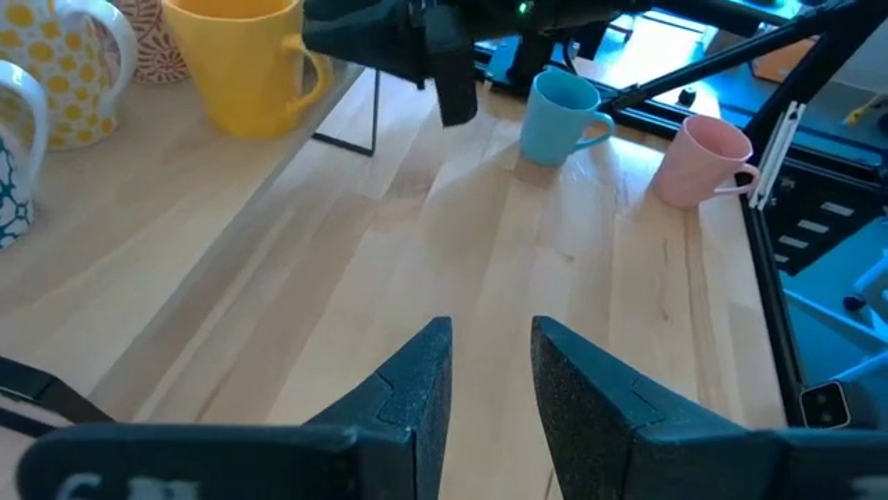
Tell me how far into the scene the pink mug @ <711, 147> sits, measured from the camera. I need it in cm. 60.4 centimeters
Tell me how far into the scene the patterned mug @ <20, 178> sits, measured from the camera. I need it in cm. 25.3 centimeters
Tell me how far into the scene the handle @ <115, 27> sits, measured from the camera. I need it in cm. 26.9 centimeters
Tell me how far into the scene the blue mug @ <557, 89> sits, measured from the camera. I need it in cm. 60.6 centimeters
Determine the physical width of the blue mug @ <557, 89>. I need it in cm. 10.8 centimeters
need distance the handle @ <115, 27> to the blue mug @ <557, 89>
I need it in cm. 49.3 centimeters
